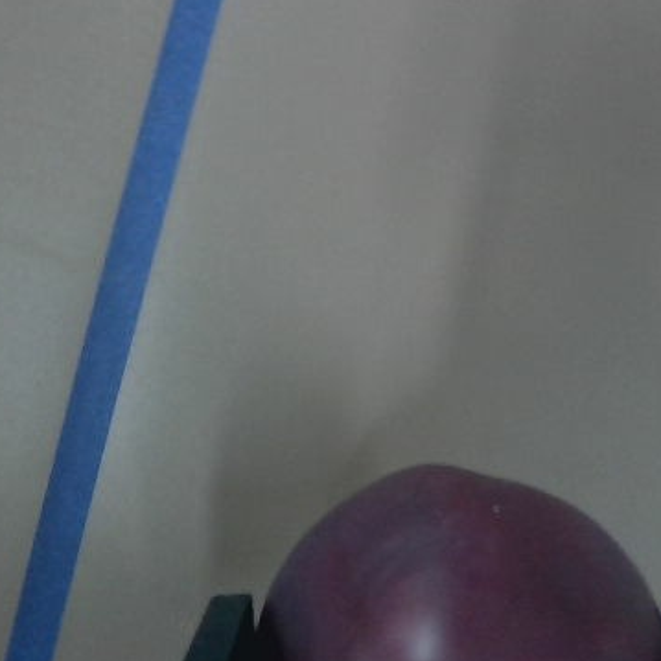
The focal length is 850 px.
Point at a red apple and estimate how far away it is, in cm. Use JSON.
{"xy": [453, 619], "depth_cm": 12.2}
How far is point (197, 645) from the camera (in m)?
0.132
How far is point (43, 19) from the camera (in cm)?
18.7
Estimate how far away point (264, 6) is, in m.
0.195
